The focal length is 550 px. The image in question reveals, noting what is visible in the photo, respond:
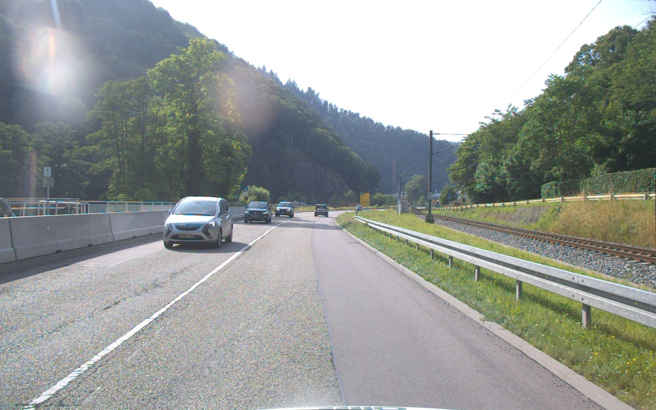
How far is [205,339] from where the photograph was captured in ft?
20.4

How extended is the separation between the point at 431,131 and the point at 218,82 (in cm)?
2275

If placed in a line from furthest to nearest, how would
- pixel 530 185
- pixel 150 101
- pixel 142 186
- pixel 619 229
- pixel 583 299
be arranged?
1. pixel 530 185
2. pixel 150 101
3. pixel 142 186
4. pixel 619 229
5. pixel 583 299

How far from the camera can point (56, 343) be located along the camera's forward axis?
602 centimetres

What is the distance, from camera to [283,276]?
11773mm

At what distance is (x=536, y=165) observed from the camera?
167ft

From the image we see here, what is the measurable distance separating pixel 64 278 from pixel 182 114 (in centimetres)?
5453

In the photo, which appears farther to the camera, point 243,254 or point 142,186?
point 142,186

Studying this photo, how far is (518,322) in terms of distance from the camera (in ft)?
22.2

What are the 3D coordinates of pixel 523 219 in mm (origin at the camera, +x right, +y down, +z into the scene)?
(14661, 1294, 42428)

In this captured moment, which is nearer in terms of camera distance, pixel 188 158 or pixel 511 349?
pixel 511 349

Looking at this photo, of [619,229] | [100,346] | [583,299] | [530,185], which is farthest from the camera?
[530,185]

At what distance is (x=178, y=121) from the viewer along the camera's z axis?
55.3 metres

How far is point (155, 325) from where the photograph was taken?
6.99 m

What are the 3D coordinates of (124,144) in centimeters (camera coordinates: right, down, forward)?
(-2194, -578, 5792)

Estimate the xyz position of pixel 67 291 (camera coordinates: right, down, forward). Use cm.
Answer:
(-457, 147, 948)

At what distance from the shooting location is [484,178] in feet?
218

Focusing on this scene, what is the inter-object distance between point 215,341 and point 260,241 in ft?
52.6

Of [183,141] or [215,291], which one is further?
[183,141]

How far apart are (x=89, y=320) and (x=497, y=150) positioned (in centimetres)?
7315

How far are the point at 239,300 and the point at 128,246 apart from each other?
1038 cm

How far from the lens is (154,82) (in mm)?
57251

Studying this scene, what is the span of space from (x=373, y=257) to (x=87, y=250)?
809 cm
